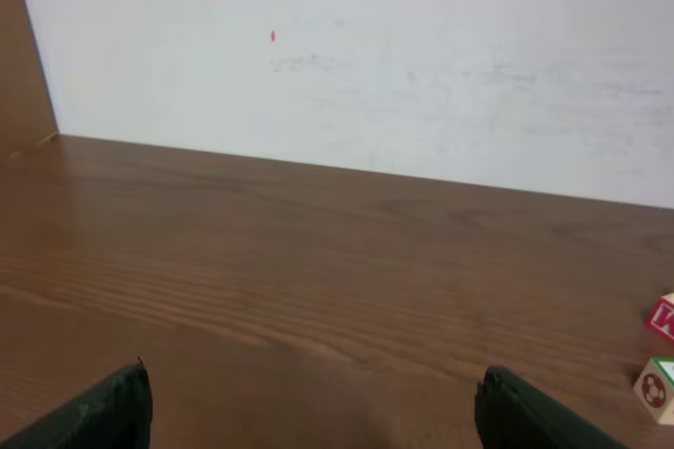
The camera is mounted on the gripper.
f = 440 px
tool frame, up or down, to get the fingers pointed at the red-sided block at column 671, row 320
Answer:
down
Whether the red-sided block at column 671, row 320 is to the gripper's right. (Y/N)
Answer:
Y
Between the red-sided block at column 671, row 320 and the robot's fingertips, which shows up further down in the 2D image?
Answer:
the robot's fingertips
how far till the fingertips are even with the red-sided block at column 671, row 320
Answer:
0.214 m
